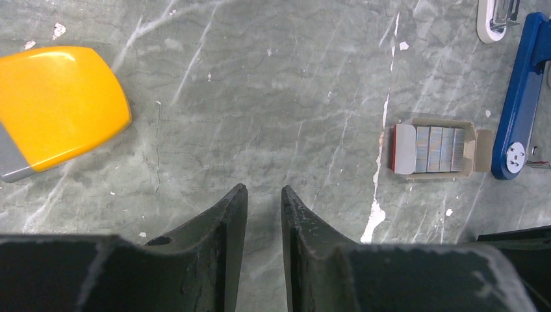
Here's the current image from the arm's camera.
**Question:** How big is the sideways gap from the hand to the stapler, and which way?
**Answer:** Right 0.224 m

**Question:** Which way is the open cardboard box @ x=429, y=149, left or right of the gripper jaws?
**Answer:** Right

**Question:** lateral delta fingertips to the orange-yellow block
**Answer:** Left 0.078 m

